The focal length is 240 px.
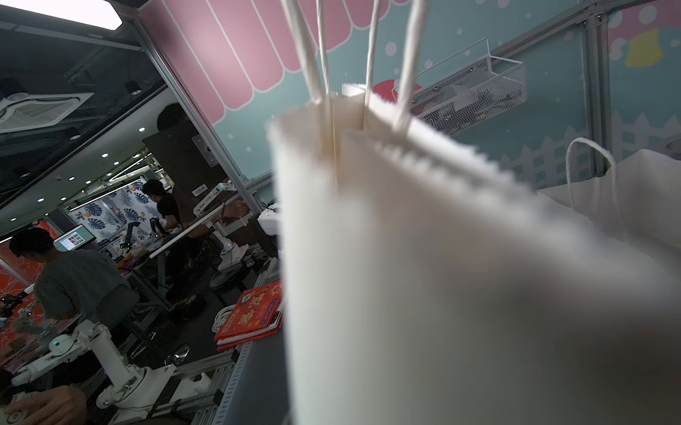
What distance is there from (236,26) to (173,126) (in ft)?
1.262

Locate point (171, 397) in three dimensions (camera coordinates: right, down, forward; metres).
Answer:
(-0.527, 0.577, 0.765)

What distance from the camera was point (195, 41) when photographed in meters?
0.644

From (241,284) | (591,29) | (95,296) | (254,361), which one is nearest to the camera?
(254,361)

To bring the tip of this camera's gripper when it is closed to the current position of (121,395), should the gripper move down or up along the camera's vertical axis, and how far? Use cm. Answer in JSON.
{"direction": "down", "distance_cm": 50.4}

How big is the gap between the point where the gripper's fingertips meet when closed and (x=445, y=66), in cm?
73.4

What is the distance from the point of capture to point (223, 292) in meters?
1.651

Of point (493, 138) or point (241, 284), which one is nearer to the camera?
point (493, 138)

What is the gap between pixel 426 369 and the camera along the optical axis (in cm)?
7.2

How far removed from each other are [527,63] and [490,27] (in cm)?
13.8

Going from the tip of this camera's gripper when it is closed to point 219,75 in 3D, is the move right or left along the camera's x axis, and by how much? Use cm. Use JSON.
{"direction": "left", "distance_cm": 32.9}

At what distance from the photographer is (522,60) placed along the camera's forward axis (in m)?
0.627

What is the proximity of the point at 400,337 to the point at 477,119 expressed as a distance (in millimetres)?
604

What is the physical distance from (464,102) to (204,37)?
684 millimetres

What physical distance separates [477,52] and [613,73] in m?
0.333

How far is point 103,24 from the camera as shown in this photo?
506 mm

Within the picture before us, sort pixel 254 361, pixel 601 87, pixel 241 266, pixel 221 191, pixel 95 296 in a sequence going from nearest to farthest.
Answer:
pixel 254 361 → pixel 601 87 → pixel 221 191 → pixel 241 266 → pixel 95 296

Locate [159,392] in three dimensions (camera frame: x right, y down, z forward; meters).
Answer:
(-0.577, 0.574, 0.781)

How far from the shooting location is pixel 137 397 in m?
0.749

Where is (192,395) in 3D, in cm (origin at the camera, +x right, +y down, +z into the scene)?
(-43.6, 54.1, 72.4)

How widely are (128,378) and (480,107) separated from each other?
1255 mm

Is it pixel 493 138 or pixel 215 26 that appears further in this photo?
pixel 493 138

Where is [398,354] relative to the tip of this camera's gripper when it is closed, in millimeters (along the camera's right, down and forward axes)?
(25, 6, 2)

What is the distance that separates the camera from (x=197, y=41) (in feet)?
2.111

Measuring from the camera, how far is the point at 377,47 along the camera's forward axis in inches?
24.96

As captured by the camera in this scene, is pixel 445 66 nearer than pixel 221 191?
Yes

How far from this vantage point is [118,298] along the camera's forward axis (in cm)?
203.8
